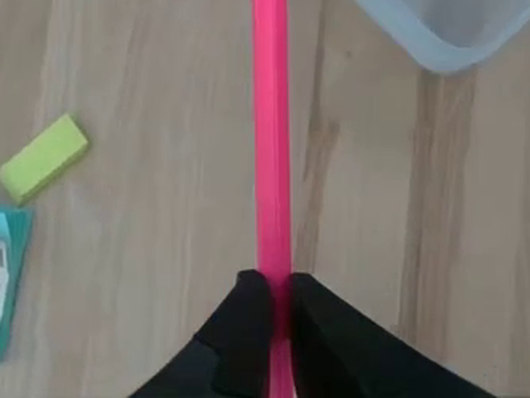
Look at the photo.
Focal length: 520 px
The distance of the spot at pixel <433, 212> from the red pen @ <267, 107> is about 15 centimeters.
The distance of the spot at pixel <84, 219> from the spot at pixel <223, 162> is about 7 centimeters.
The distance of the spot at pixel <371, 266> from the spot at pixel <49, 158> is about 16 centimeters.
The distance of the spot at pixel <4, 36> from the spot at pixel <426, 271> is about 24 centimeters.
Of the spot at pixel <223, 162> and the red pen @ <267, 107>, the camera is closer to the red pen @ <267, 107>.
